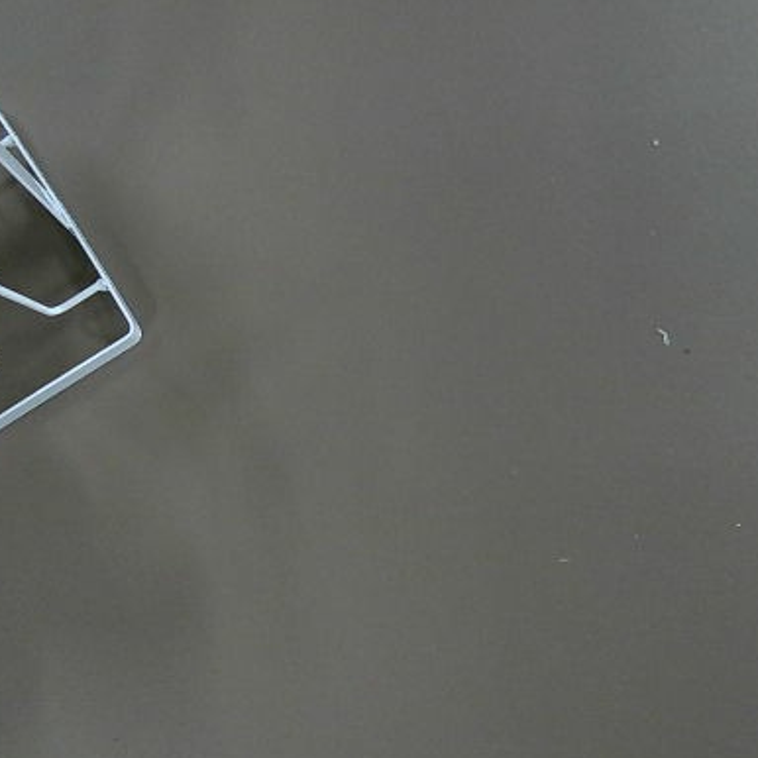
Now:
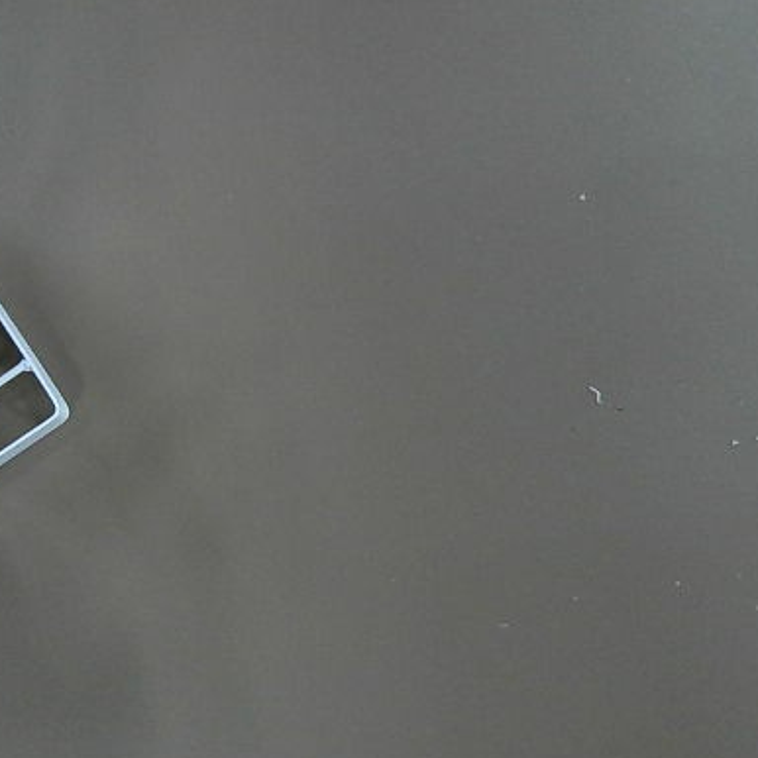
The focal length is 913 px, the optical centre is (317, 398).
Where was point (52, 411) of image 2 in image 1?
[124, 331]
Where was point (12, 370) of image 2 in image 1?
[88, 288]
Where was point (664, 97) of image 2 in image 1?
[739, 48]
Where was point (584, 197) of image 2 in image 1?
[657, 143]
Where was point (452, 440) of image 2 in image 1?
[519, 376]
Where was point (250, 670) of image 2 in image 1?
[311, 594]
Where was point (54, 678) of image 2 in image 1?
[117, 594]
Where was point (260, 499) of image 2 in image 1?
[326, 427]
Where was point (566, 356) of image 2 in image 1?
[634, 298]
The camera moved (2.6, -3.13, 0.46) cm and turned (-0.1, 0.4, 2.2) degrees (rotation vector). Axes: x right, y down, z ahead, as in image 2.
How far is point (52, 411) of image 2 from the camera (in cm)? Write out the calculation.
In image 1: (124, 331)
Lens distortion: small
Without the rotation = (124, 331) rotated by (0.1, -0.4, -2.2) degrees = (115, 337)
Parallax in y = 337 − 411 = -74 px
Pixels from centre = 337 − 398 = -61 px
Depth = (focal length × move down − pixels from centre × move ahead) / parallax = (913 × (-3.13) − (-61) × 0.46) / (-74) = (-2857.69 − (-28.06)) / (-74) = -2829.63 / (-74) = 38.2 cm
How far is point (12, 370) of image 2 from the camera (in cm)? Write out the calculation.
In image 1: (88, 288)
Lens distortion: small
Without the rotation = (88, 288) rotated by (0.1, -0.4, -2.2) degrees = (77, 295)
Parallax in y = 295 − 370 = -75 px
Pixels from centre = 295 − 398 = -103 px
Depth = (focal length × move down − pixels from centre × move ahead) / parallax = (913 × (-3.13) − (-103) × 0.46) / (-75) = (-2857.69 − (-47.38)) / (-75) = -2810.31 / (-75) = 37.5 cm
